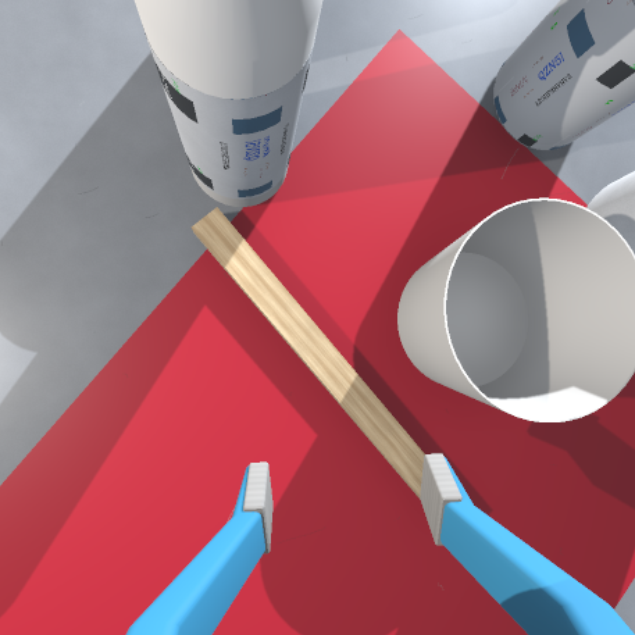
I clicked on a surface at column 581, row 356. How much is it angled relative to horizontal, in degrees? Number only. 85
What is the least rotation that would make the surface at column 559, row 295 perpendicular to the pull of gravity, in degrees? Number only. 84
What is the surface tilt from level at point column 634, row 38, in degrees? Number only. 90
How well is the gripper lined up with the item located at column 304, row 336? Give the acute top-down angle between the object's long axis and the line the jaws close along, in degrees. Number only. 52
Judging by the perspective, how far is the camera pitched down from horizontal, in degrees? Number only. 80
